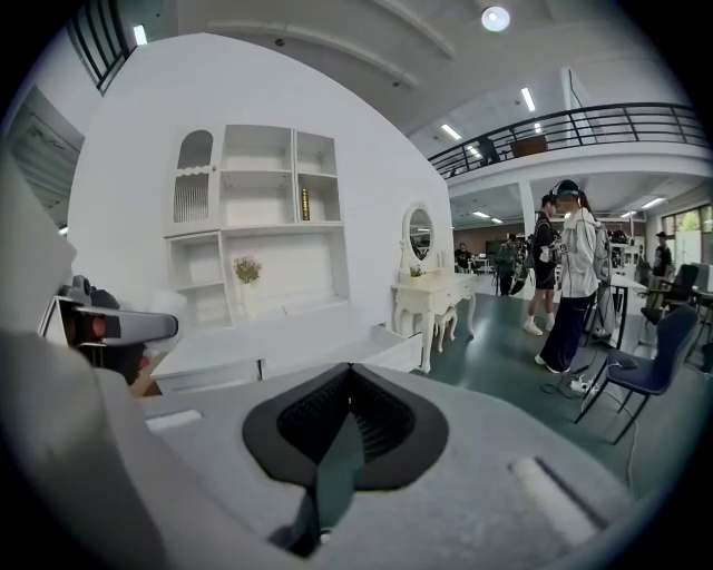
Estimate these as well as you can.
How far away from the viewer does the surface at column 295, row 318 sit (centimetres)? Roughly 88.3 centimetres.
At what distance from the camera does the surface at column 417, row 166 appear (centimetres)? Roughly 168.5 centimetres.
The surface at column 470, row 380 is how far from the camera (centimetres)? Roughly 114.5 centimetres.
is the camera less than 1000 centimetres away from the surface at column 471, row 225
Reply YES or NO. YES.
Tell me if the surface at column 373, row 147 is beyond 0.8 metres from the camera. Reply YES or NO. YES.
